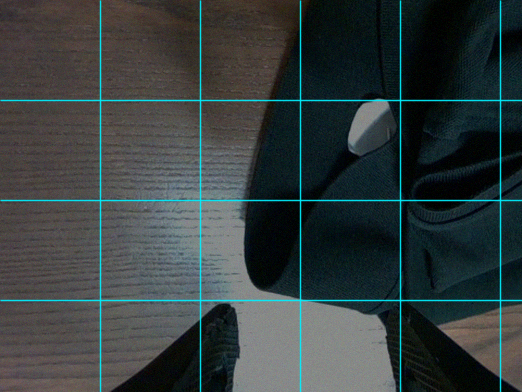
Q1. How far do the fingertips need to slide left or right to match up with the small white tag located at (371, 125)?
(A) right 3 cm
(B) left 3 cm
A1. (A) right 3 cm

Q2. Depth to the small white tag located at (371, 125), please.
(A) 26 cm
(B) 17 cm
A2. (B) 17 cm

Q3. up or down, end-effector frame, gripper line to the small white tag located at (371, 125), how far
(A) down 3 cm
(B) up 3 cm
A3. (B) up 3 cm

